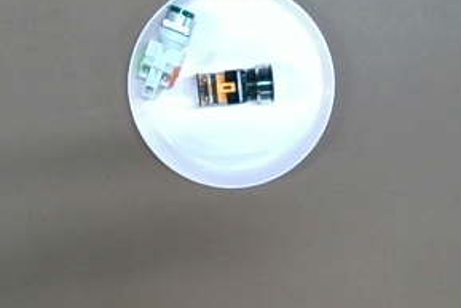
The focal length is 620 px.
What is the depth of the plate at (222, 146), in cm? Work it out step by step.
Physical size ≈ 18.5 cm
Opposite edges: (128, 84), (334, 84)
Size in pixels = 334 - 128 = 206 px
Distance from the camera = focal length · physical size / size in pixels = 620 · 18.5 / 206 = 55.7 cm
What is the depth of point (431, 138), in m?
0.574
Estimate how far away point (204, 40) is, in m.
0.563
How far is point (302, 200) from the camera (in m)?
0.584
